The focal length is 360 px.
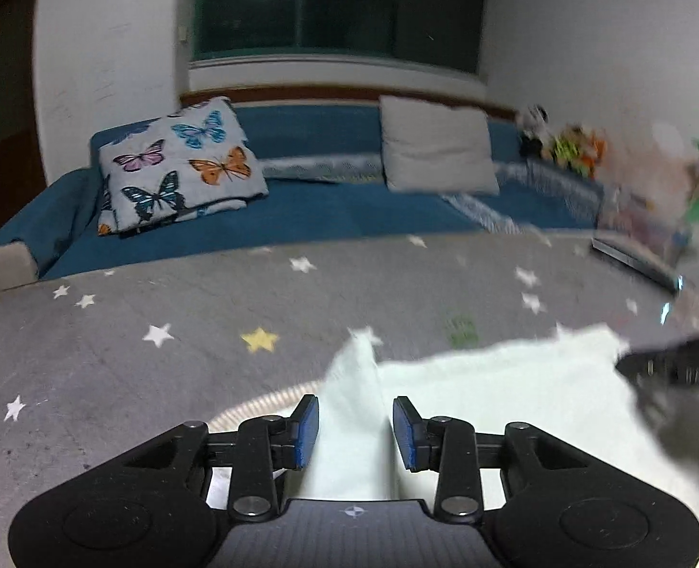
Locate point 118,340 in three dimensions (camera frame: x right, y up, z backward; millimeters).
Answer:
(-182, -40, -236)

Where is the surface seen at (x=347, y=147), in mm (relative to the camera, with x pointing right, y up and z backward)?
(-11, 651, -1612)

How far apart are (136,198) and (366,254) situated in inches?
42.87

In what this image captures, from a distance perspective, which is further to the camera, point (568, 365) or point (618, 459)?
point (568, 365)

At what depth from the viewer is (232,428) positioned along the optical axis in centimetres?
18.1

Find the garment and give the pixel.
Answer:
(354,412)

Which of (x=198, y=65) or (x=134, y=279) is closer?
(x=134, y=279)

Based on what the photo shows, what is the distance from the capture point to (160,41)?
1194 millimetres

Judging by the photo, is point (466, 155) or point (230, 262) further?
point (466, 155)

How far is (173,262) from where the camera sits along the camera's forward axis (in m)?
0.334

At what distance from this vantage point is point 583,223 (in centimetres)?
141.9

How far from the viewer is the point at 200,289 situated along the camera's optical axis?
0.970 feet

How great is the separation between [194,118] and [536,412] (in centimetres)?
149.7

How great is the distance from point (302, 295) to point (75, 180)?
1475 millimetres

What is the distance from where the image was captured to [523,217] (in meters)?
1.419

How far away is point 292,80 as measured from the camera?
6.411ft

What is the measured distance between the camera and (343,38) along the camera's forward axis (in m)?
2.000

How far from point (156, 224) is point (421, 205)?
1.036m
